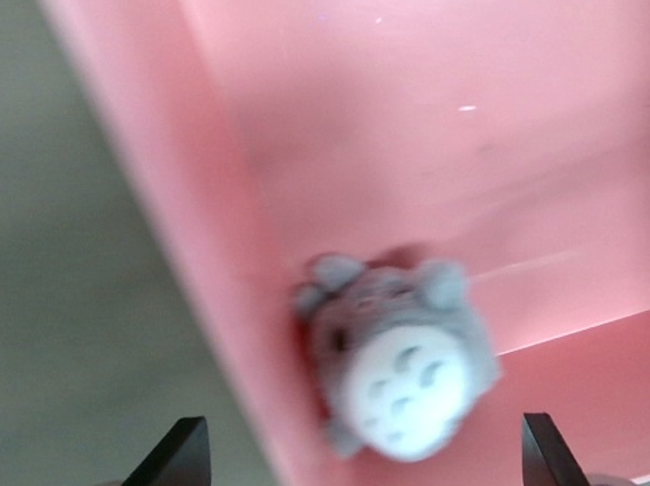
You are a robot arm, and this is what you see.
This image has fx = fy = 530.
required jaw opening for the small grey plush toy (m): 0.08
distance from camera to the pink bin (m): 0.26
distance from the small grey plush toy located at (405, 359) to the pink bin located at (569, 97) (m): 0.15
sensor-to-small grey plush toy distance (m): 0.23
